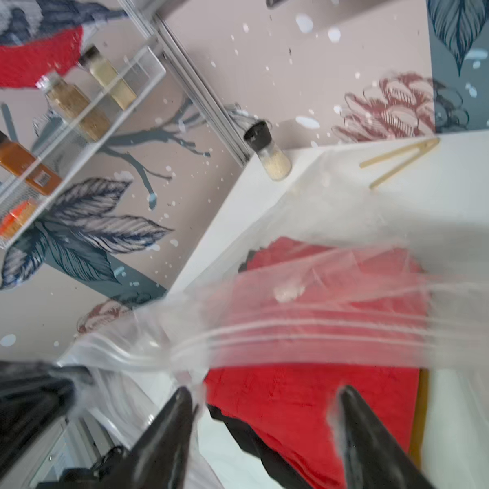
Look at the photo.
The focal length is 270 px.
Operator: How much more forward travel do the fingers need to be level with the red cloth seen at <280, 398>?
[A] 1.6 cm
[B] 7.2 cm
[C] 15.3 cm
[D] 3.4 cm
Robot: C
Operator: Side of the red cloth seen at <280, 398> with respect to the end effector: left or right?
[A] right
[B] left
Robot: A
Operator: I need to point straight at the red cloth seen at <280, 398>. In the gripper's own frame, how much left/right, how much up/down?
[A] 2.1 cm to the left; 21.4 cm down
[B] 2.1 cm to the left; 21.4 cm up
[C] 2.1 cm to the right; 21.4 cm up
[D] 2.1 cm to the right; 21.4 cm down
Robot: D
